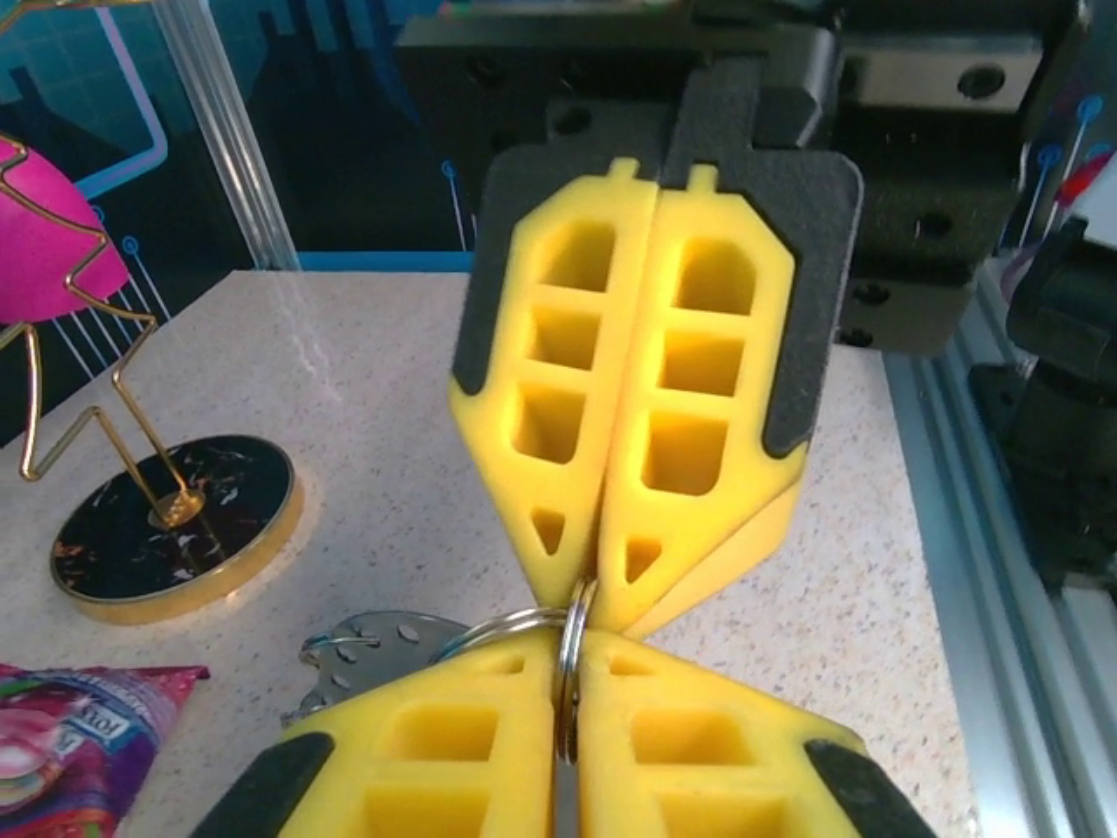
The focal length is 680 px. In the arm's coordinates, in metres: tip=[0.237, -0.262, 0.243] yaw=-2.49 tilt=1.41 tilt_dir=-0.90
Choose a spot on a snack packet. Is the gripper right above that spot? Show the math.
Snack packet: at (82, 732)
Where the gripper would land: (567, 667)
Error right in the picture ≈ -0.252 m
Error up in the picture ≈ 0.108 m (as if seen from straight overhead; perspective puts the point's pixel below the landing spot)
Picture right, in the arm's axes = (cos(yaw), sin(yaw)) = (cos(-2.49), sin(-2.49)) = (-0.795, -0.606)
Picture up, in the arm's axes = (-sin(yaw), cos(yaw)) = (0.606, -0.795)
Move = error right × picture right + error up × picture up = -0.252 × (-0.795, -0.606) + 0.108 × (0.606, -0.795) = (0.266, 0.067) m
Goal = tip + move = (0.237, -0.262) + (0.266, 0.067) = (0.503, -0.195) m
Distance to move = √(0.266² + 0.067²) = 0.274 m
Lined up (within 0.02 m)? 0.274 ≥ 0.02, so no
